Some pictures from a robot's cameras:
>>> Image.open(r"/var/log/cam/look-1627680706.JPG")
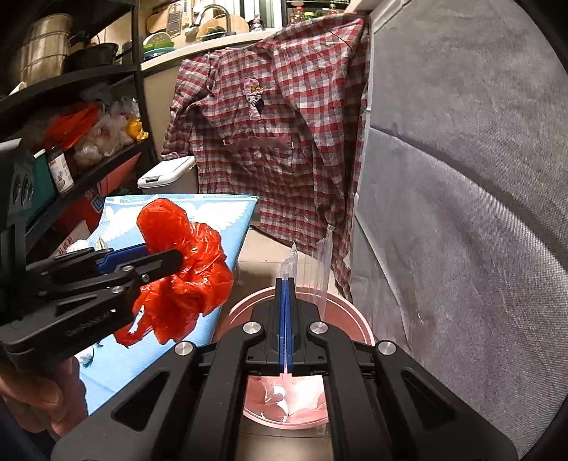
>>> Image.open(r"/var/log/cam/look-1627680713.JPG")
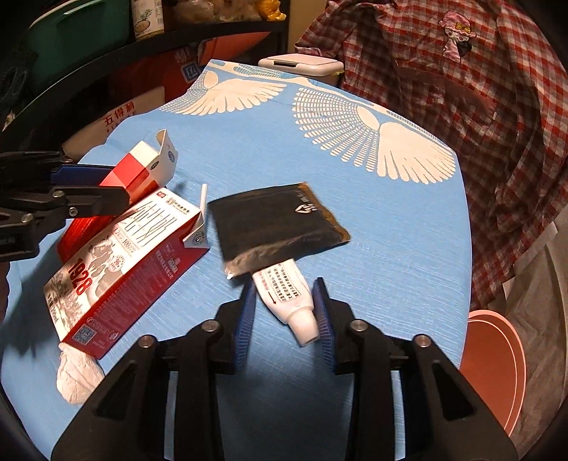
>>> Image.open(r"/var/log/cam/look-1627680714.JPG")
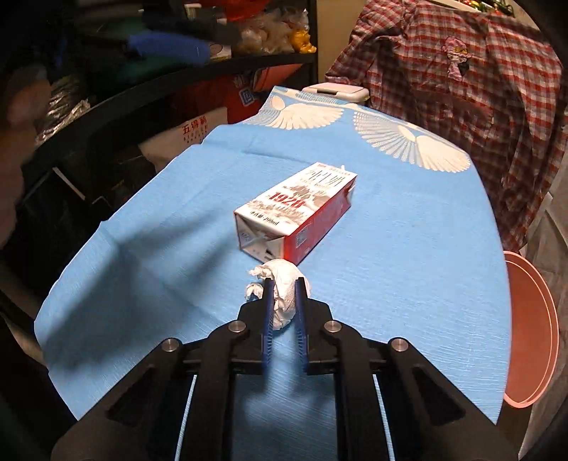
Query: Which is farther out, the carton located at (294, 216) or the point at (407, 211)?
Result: the point at (407, 211)
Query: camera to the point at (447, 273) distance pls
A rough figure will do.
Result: 15 centimetres
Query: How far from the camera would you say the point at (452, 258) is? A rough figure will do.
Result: 16 centimetres
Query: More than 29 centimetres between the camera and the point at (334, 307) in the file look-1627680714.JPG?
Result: no
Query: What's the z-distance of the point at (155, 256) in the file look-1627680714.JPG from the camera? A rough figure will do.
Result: 18 centimetres
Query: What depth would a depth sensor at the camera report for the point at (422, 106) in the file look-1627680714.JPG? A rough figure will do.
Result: 54 centimetres
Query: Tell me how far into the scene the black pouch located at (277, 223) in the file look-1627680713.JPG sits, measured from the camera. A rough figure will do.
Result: 15 centimetres
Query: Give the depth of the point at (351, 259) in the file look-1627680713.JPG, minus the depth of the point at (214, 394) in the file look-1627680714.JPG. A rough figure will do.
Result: 10 centimetres
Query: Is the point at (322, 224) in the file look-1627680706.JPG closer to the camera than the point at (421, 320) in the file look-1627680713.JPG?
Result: no
